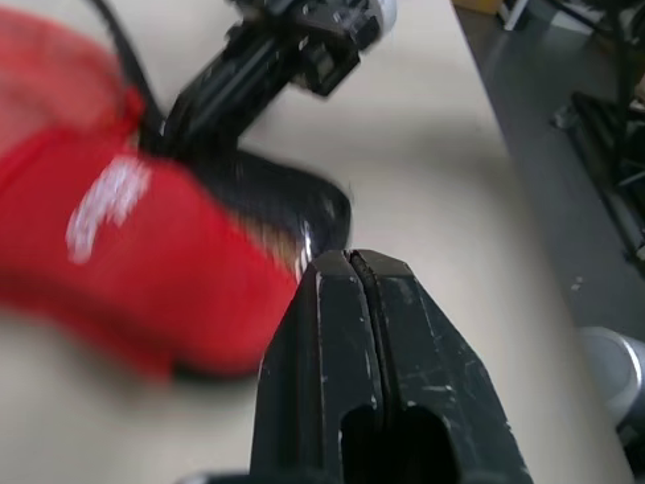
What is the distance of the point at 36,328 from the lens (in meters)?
0.19

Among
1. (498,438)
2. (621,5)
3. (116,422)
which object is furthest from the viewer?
(621,5)

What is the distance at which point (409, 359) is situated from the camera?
6.5cm

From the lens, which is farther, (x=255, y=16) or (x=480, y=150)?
(x=480, y=150)

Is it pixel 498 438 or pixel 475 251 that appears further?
pixel 475 251

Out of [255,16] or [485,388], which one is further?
[255,16]

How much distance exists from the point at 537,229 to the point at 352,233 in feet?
0.38

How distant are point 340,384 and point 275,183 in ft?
0.58

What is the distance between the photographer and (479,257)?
10.87 inches

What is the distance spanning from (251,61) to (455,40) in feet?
0.96

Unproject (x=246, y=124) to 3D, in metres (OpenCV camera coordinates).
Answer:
(-0.035, -0.054, 0.238)

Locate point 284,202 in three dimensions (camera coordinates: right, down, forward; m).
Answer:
(-0.016, -0.017, 0.222)

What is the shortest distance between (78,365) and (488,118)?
0.31m

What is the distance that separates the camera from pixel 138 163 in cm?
19.2

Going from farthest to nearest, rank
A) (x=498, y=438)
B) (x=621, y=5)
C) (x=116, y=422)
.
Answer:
(x=621, y=5) → (x=116, y=422) → (x=498, y=438)

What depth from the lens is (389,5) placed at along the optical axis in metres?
0.22

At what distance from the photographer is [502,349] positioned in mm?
238

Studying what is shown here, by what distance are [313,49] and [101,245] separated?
0.400 feet

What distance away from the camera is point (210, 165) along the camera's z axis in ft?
0.77

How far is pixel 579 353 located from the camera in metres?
0.25

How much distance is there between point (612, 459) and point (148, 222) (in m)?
0.20

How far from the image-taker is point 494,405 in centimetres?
6.2

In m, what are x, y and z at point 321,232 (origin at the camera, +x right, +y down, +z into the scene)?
(0.000, -0.004, 0.218)
